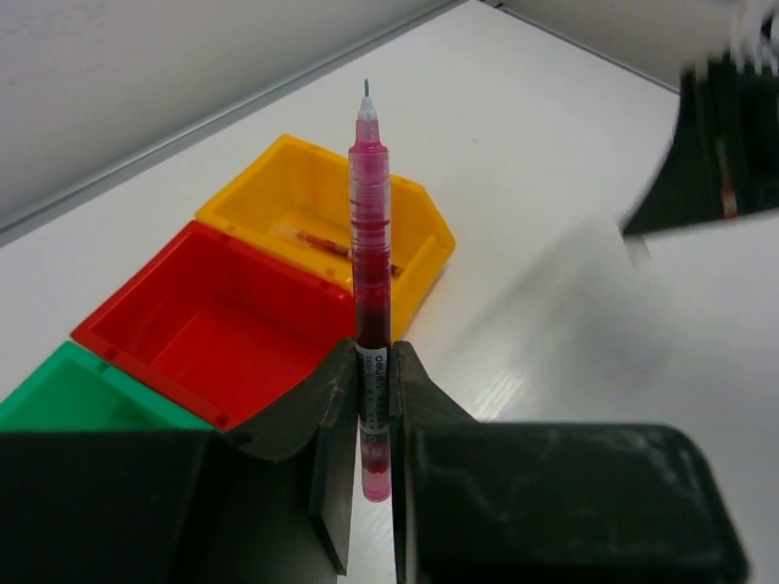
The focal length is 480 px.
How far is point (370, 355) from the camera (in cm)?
12.8
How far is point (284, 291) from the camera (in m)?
0.36
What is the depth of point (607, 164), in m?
0.54
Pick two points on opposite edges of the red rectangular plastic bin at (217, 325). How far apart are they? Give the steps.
Real size ≈ 11.7 cm
Opposite edges: (173, 399), (261, 254)
Size in the image = √((261 - 173)² + (399 - 254)²) = 170 px
